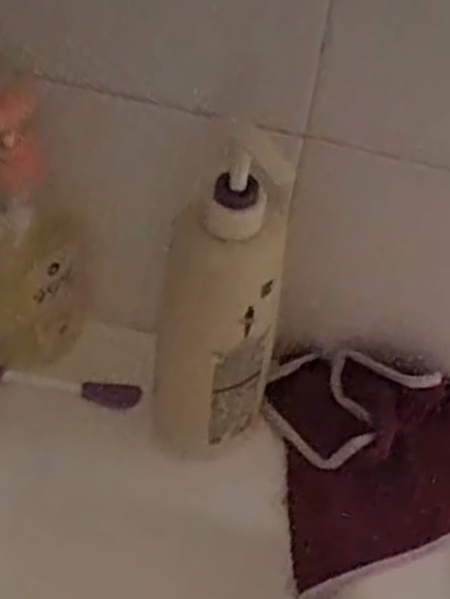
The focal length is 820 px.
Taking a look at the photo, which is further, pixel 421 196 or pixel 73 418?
pixel 73 418

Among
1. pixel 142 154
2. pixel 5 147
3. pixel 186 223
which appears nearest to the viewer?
pixel 186 223

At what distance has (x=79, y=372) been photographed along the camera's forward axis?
780 mm

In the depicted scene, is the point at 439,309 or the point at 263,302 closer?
the point at 263,302

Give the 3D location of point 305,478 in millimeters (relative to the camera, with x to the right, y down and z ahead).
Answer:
(58, 129, 580)

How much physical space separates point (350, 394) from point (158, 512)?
0.558 ft

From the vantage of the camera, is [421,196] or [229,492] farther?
[229,492]

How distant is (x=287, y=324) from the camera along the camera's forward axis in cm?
64.3

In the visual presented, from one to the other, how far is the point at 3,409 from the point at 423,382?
1.027ft

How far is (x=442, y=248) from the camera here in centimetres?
57.5

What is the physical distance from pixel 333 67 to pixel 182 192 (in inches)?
6.24

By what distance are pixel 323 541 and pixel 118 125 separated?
1.039 ft

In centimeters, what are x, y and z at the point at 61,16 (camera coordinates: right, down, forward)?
(-9.7, -16.6, 50.3)

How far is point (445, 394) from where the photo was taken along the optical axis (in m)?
0.610

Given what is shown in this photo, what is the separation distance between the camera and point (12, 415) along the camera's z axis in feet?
1.974

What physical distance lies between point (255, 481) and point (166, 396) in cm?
9.2

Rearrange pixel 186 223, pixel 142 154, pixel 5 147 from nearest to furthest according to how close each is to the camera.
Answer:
pixel 186 223 → pixel 5 147 → pixel 142 154

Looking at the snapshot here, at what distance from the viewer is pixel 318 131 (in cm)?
51.1

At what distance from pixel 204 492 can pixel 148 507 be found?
1.72 inches

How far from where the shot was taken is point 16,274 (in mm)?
601

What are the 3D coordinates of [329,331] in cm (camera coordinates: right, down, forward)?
(8.2, 2.6, 64.3)

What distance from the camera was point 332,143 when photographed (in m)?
0.514

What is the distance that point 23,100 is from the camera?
1.820ft
